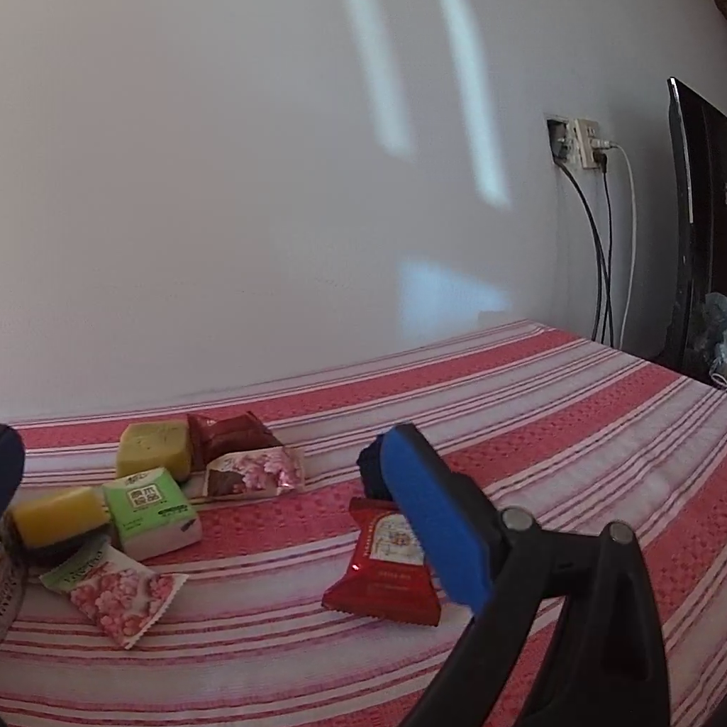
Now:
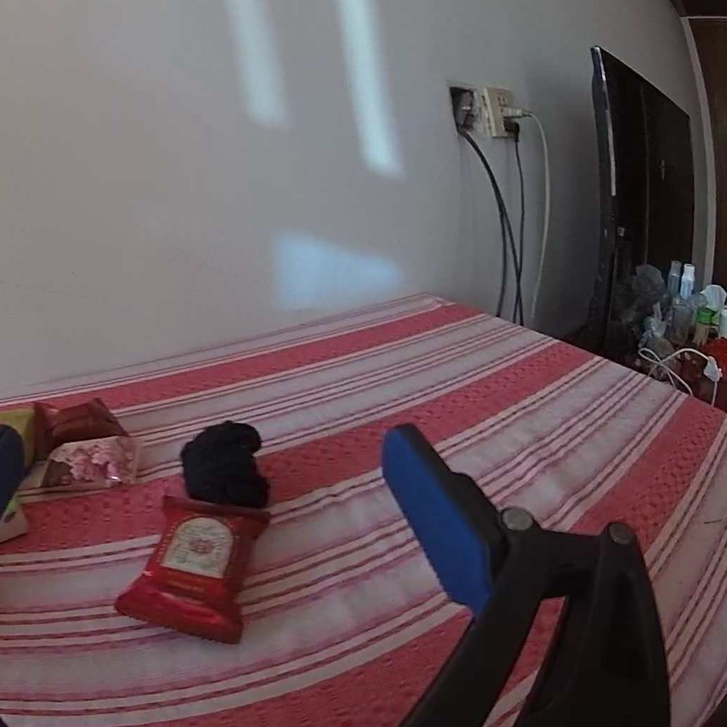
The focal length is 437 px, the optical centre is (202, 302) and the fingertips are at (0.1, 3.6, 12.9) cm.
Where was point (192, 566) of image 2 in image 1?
[397, 557]
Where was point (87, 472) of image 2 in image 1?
[259, 481]
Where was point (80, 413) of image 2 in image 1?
[238, 425]
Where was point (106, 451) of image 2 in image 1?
[276, 460]
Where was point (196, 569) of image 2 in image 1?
[401, 559]
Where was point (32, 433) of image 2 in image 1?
[189, 443]
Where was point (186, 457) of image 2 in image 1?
[363, 463]
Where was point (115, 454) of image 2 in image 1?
[285, 463]
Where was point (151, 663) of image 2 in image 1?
[356, 653]
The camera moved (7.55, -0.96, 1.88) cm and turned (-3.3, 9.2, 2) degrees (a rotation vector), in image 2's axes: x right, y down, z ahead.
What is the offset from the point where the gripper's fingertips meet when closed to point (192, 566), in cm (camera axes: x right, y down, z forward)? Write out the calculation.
Match in image 1: (397, 557)
Lens distortion: too large to triangulate
Depth by eye: about 17.5 cm
Right of the camera: about -0.5 cm
Down from the camera: about 12.2 cm
From the fingertips = (right, down, depth) - fingertips = (-0.5, 12.2, 17.5) - (0.1, 3.6, 12.9) = (-0.6, 8.6, 4.6) cm
Is that point where the fingertips would close? no
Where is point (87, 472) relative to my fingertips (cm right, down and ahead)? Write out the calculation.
Match in image 1: (259, 481)
Lens distortion: too large to triangulate
Depth by eye: about 27.4 cm
Right of the camera: about -7.8 cm
Down from the camera: about 11.6 cm
From the fingertips = (right, down, depth) - fingertips = (-7.8, 11.6, 27.4) - (0.1, 3.6, 12.9) = (-7.9, 8.0, 14.5) cm
Is that point where the fingertips would close? no
